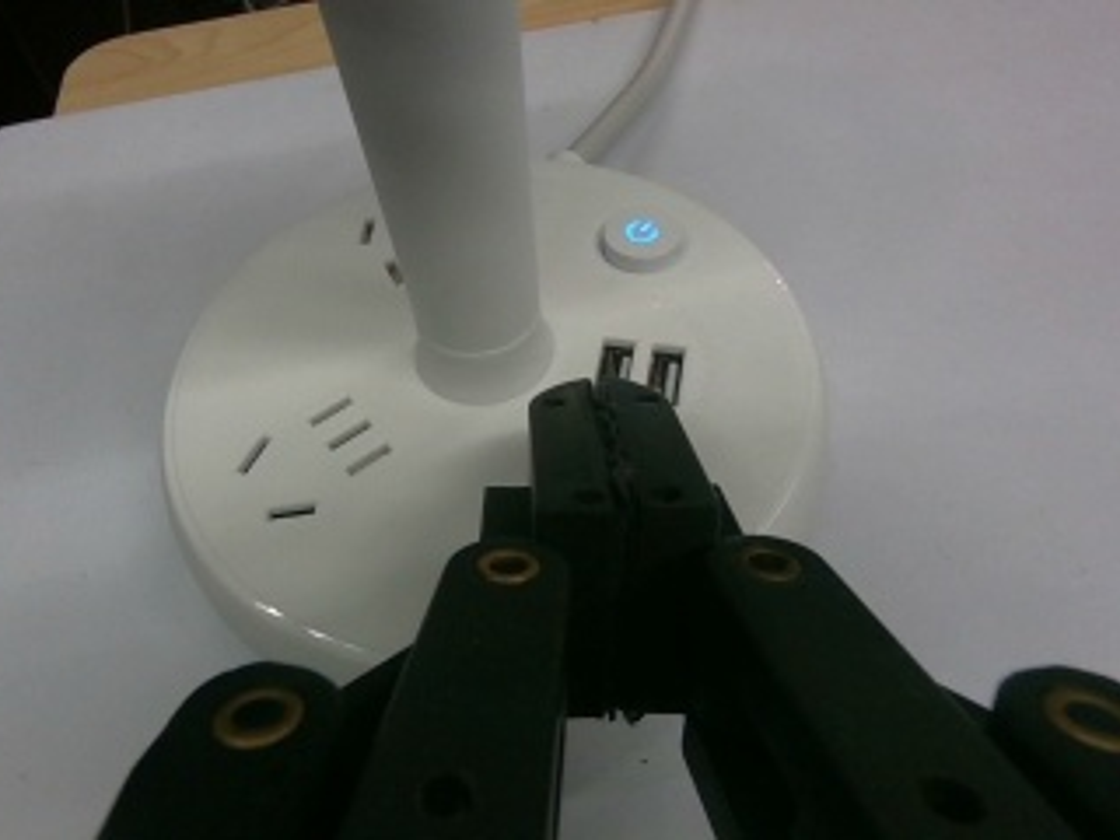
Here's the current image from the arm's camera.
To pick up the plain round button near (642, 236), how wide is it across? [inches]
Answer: Around 0.6 inches
